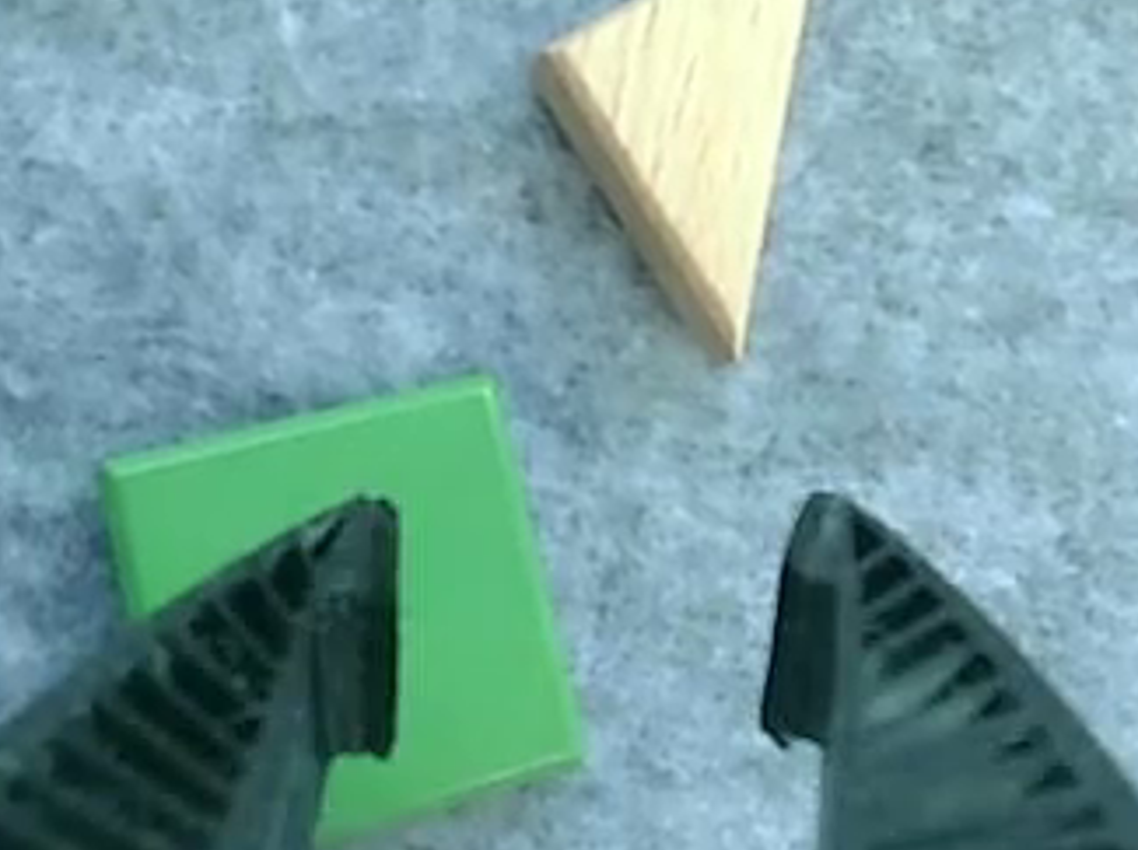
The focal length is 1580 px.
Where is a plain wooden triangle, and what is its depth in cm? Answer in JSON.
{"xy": [670, 92], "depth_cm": 14.9}
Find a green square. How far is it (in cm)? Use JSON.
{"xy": [491, 711], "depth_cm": 13.6}
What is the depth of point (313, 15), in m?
0.153
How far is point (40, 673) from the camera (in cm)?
13.6
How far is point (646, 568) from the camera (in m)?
0.150
